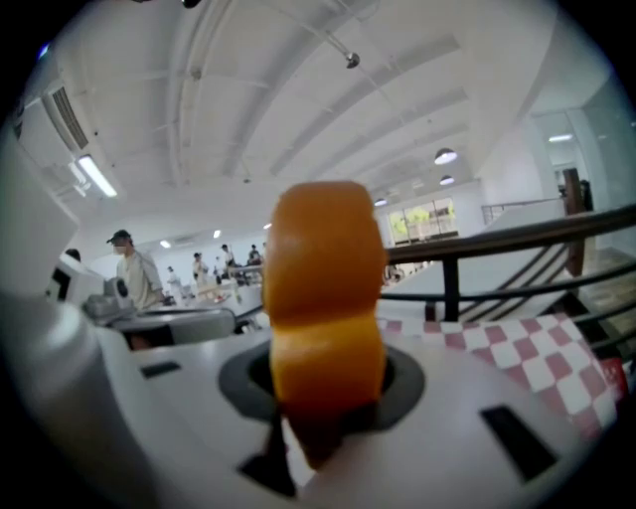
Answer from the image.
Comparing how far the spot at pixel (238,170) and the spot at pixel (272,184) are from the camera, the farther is the spot at pixel (272,184).
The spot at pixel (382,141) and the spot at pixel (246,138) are 3.48 m apart.
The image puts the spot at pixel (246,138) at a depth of 2.41 m.
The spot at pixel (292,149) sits 3.54 m from the camera.
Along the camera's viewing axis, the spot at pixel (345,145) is 3.84 m out.
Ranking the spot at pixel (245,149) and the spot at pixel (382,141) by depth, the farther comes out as the spot at pixel (382,141).
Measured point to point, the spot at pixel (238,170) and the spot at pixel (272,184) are 1.21 m apart.
